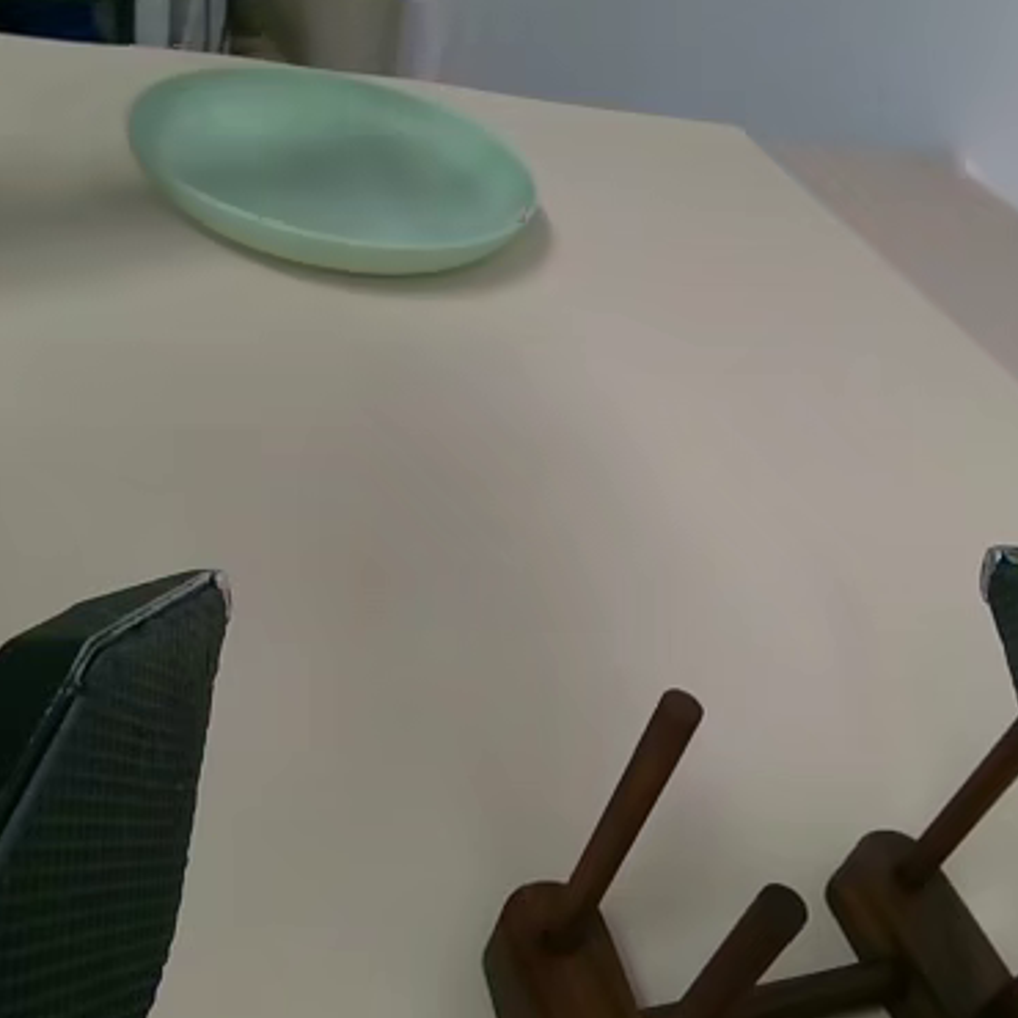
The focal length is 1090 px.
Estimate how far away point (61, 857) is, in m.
0.066
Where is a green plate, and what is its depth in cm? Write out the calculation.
Position in the image: (326, 171)
Edges: (130, 131), (532, 211)
Span in pixels = √((532 − 130)² + (211 − 131)²) = 410 px
True span ≈ 17.9 cm
Distance from the camera = focal length × true span / span in pixels = 1090 × 17.9 / 410 = 47.6 cm
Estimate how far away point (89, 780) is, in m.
0.070
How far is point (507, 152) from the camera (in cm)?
53.8
